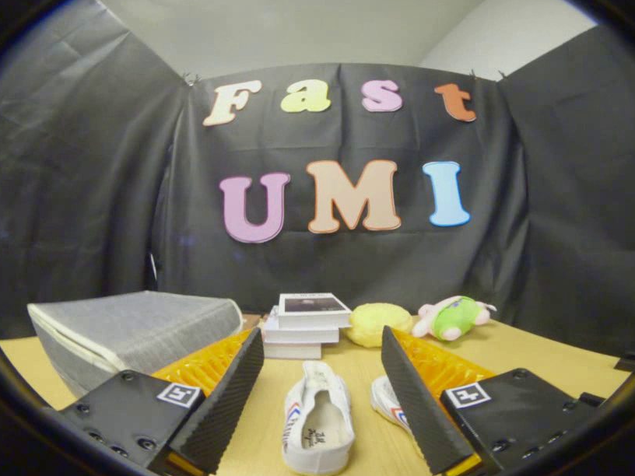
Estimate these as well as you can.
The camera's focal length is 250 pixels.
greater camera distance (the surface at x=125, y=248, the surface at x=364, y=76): The surface at x=364, y=76.
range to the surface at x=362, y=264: 0.984 m.
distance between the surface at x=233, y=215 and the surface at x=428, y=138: 0.933 m.
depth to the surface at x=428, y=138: 0.975 m.
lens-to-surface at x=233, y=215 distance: 1.028 m.
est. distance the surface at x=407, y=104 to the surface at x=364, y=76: 0.282 m.
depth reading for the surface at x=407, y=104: 0.990 m.
